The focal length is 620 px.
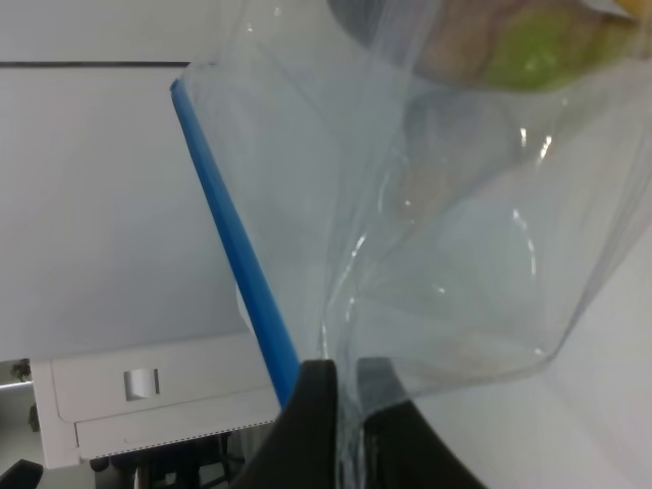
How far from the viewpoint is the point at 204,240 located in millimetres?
740

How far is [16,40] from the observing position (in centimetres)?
53.1

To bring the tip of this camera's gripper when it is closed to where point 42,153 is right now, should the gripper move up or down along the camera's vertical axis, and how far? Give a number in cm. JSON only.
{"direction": "up", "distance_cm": 11.9}

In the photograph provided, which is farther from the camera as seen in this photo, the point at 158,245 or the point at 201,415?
the point at 201,415

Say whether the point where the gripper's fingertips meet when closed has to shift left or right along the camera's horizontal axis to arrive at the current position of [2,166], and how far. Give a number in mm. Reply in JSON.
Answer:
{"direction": "left", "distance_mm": 317}

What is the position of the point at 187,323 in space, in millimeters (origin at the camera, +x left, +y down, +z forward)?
(186, 104, 826)

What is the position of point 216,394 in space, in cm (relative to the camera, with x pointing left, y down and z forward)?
(20.8, 27.8, 116.0)

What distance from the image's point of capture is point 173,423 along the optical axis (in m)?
1.18

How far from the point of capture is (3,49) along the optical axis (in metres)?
0.53

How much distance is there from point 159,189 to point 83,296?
17.8cm

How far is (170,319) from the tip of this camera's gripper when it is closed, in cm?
72.3

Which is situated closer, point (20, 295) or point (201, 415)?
point (20, 295)

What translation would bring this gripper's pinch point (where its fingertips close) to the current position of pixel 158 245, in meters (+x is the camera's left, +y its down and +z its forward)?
(0.199, -0.030, 0.600)

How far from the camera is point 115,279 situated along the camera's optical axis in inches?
29.04

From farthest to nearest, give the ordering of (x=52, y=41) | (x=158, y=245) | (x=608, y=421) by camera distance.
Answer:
(x=158, y=245) → (x=52, y=41) → (x=608, y=421)

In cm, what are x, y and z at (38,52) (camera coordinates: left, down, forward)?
(25.1, -16.7, 54.2)

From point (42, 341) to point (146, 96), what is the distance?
360 mm

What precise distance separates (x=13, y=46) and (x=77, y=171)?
0.14 m

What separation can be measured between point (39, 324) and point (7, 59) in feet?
1.11

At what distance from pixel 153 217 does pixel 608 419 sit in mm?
647

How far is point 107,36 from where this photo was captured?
1.792 ft

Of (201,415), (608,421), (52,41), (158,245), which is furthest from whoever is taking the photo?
(201,415)

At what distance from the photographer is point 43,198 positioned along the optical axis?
64.0 centimetres

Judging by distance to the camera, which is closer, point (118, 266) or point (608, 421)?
point (608, 421)

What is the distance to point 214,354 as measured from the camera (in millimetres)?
1081

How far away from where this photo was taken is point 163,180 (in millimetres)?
665

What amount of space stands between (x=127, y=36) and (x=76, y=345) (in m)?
0.42
